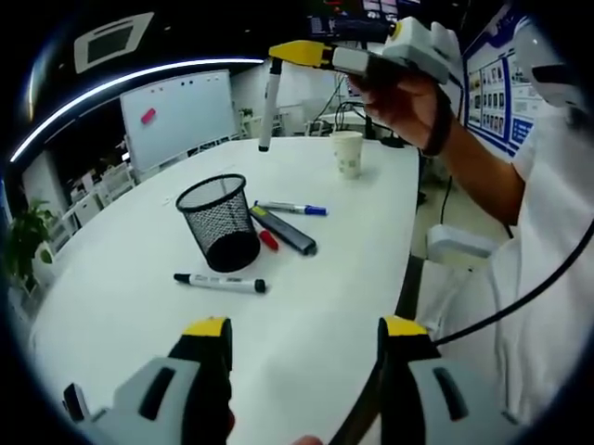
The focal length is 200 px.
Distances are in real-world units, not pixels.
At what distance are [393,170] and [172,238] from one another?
51.9 centimetres

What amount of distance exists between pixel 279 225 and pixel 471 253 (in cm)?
41.3

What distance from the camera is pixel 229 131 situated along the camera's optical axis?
1.366m

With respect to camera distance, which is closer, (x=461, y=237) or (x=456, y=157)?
(x=456, y=157)

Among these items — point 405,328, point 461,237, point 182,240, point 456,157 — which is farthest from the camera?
point 461,237

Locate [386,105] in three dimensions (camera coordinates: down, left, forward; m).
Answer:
(-0.140, -0.096, 0.182)

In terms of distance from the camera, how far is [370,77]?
0.447ft

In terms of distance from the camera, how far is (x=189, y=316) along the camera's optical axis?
0.586ft

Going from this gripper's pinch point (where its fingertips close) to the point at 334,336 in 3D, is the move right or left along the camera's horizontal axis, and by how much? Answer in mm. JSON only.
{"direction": "right", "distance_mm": 30}

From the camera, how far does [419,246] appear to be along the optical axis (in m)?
1.219

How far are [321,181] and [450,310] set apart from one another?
0.355m

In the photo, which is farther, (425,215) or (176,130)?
(425,215)

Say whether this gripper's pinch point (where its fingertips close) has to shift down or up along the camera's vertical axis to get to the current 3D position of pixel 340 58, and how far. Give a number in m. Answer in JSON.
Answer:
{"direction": "up", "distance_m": 0.199}

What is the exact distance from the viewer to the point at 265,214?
1.019 feet

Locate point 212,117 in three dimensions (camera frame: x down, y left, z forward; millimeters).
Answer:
(-820, 698, 1199)

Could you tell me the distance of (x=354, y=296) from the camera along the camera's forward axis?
187 millimetres

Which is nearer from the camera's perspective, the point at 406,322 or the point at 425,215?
the point at 406,322

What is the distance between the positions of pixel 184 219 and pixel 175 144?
3.518 feet

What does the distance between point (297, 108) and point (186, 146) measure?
3716 mm

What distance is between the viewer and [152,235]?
332 millimetres

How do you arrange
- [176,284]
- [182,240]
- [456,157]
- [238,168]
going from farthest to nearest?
1. [238,168]
2. [182,240]
3. [176,284]
4. [456,157]

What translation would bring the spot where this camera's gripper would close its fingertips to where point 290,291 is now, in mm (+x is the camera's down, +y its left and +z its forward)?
(20, 12, 78)

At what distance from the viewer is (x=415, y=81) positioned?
0.435ft

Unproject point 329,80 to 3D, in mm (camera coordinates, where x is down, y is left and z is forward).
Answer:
(-3240, -551, 3462)

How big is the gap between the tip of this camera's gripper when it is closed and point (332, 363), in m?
0.070

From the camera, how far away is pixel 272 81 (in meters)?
0.169

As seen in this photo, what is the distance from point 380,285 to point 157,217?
1.667ft
